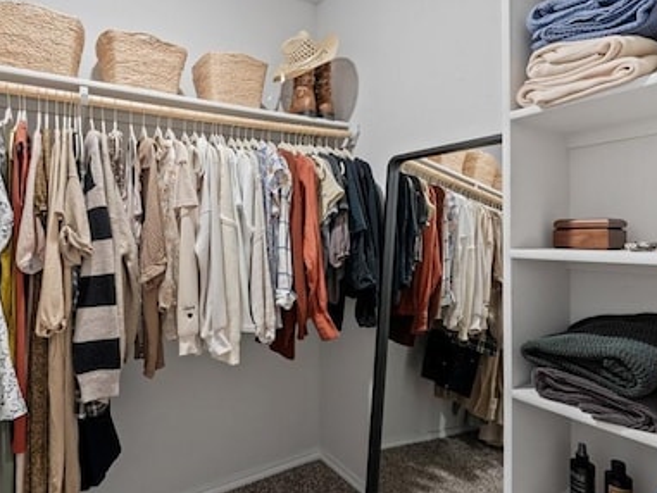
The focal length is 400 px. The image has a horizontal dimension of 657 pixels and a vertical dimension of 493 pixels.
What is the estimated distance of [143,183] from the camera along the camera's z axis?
1415 millimetres

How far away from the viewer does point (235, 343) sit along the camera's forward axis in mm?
1414

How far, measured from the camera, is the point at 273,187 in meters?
1.54

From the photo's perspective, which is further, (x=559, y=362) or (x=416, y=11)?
(x=416, y=11)

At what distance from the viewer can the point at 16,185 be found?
1.16 m

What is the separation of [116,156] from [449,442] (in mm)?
1563

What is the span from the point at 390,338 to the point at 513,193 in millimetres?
827

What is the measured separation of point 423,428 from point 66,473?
124 centimetres

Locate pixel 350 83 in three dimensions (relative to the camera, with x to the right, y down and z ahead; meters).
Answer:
(0.11, -0.89, 2.17)

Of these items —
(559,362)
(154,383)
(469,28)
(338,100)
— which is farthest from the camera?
(338,100)

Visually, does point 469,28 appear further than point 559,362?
Yes

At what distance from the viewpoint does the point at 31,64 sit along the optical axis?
129cm

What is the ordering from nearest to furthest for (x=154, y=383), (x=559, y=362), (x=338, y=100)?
1. (x=559, y=362)
2. (x=154, y=383)
3. (x=338, y=100)

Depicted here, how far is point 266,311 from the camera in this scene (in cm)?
148

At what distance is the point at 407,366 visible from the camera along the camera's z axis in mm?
1662

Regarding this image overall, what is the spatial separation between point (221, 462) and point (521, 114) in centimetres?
206

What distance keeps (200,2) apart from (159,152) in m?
1.07

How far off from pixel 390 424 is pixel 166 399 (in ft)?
3.43

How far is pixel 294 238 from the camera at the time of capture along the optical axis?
1.57 metres

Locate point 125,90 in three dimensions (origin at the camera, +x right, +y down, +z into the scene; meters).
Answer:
(-0.79, -0.60, 1.44)

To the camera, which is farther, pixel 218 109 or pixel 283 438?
pixel 283 438

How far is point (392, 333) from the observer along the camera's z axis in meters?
1.73

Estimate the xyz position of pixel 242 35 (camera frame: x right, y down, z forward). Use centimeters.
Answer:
(-49, -116, 212)
